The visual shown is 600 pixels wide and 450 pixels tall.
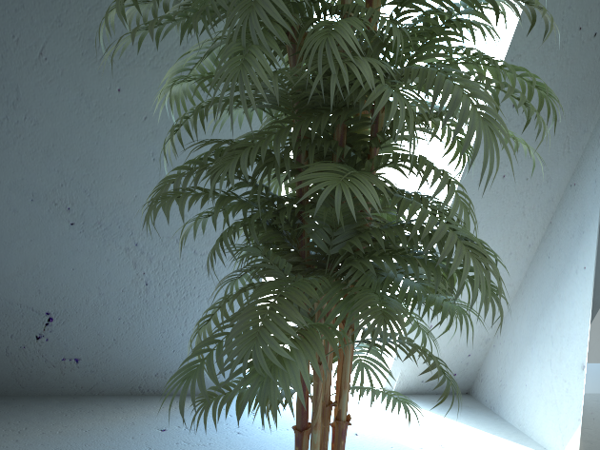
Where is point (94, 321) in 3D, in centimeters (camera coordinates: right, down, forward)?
(-81, 38, 337)

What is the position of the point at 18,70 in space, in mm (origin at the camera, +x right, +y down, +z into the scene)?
(-849, -467, 2613)

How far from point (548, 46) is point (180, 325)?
5.85ft

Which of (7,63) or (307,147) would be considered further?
(7,63)

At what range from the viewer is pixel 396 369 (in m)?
3.82

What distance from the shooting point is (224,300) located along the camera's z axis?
6.67 feet

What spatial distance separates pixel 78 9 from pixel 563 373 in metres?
2.13

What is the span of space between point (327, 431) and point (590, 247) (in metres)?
1.52

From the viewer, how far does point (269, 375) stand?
4.69 ft

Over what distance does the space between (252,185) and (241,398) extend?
47cm

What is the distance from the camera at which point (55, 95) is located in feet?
8.80

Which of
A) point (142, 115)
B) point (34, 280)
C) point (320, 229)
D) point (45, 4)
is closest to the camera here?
point (320, 229)

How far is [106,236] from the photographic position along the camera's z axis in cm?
309

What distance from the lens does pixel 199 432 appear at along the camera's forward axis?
3248 millimetres

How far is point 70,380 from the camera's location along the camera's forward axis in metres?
3.59

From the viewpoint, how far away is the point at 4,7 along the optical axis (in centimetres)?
247

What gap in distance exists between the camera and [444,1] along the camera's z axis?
181cm

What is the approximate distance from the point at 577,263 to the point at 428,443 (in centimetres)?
90

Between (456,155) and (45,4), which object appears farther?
(45,4)

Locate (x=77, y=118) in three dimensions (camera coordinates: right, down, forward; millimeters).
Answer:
(-708, -340, 2747)

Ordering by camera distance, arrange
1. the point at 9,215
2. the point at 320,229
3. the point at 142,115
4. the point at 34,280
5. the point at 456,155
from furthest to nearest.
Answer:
1. the point at 34,280
2. the point at 9,215
3. the point at 142,115
4. the point at 456,155
5. the point at 320,229

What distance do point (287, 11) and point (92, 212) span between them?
166cm

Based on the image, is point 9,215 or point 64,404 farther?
point 64,404
